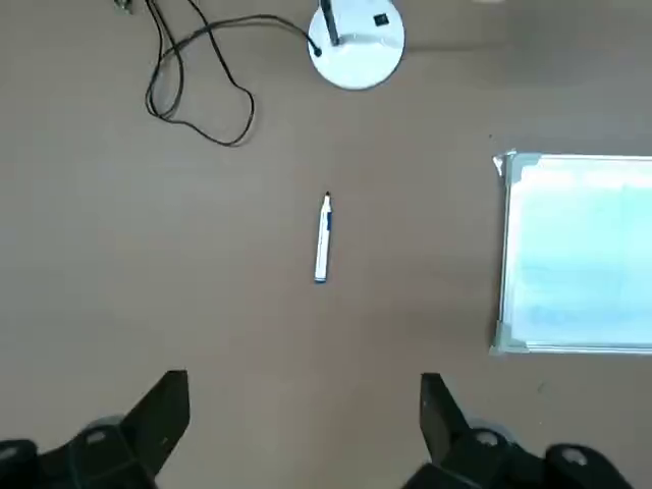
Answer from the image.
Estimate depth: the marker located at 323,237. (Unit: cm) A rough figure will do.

59

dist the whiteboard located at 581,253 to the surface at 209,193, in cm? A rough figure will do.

56

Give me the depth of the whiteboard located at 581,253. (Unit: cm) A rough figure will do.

58

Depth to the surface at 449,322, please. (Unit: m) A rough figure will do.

0.60

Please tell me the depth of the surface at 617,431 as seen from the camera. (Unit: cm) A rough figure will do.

61

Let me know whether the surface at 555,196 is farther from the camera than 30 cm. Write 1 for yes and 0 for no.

1

